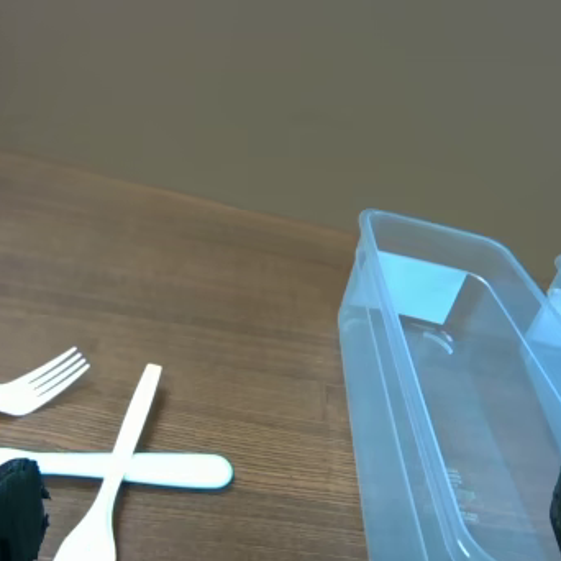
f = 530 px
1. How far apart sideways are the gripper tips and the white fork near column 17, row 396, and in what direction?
16.2 cm left, approximately.
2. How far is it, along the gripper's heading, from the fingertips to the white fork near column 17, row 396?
About 17.5 cm.
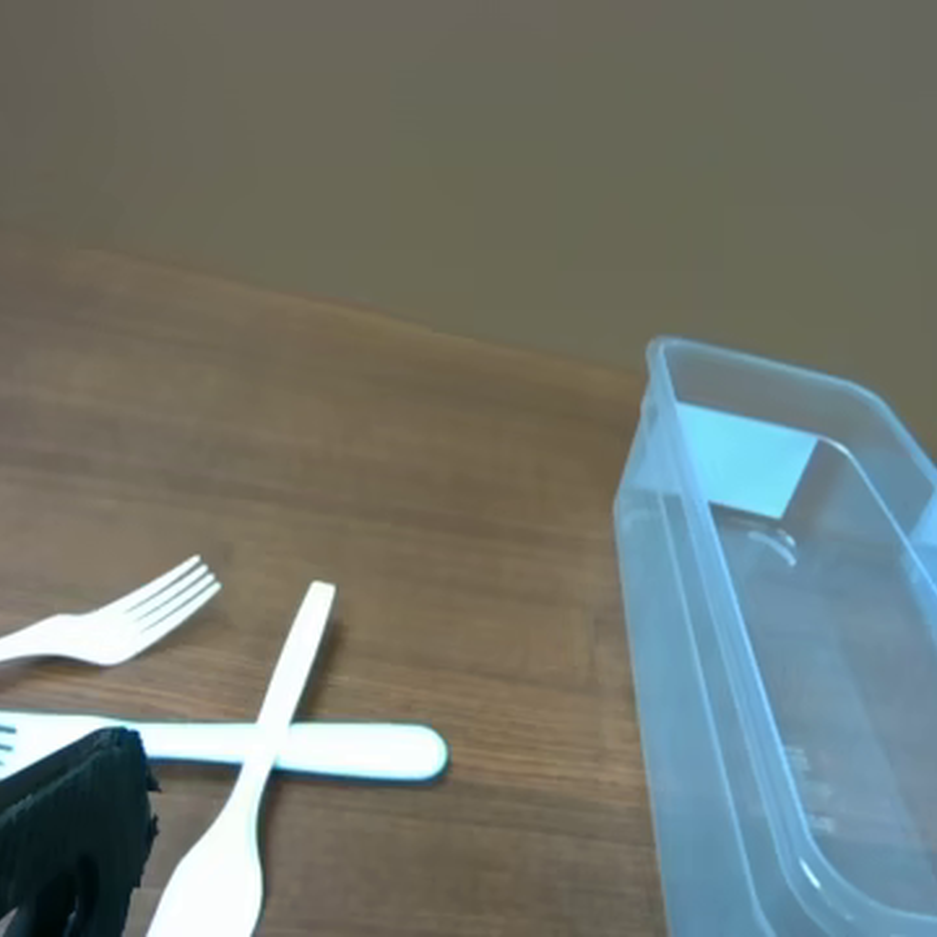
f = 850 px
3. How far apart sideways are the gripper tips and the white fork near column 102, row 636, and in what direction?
16.4 cm left, approximately.
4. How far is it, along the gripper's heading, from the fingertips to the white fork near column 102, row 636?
About 17.3 cm.
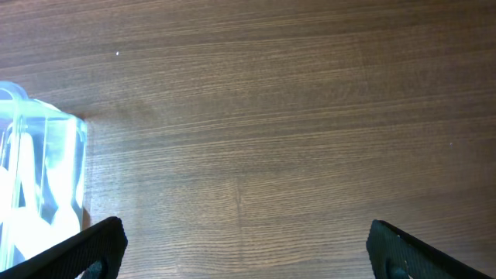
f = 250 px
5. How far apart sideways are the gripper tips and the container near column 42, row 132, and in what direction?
25.4 cm left, approximately.
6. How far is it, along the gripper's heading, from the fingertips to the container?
About 21.0 cm.
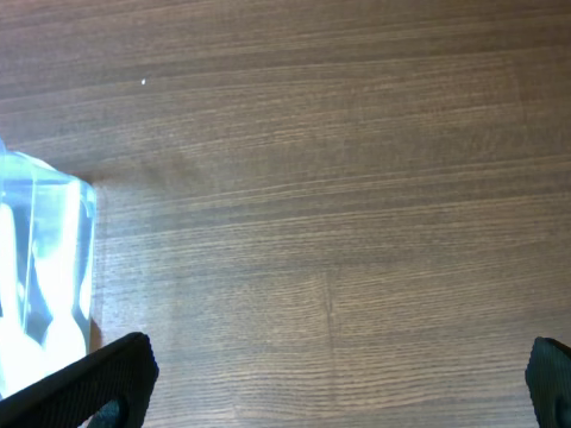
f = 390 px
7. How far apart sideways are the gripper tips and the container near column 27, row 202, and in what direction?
25.4 cm left, approximately.
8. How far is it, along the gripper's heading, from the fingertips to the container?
About 21.0 cm.
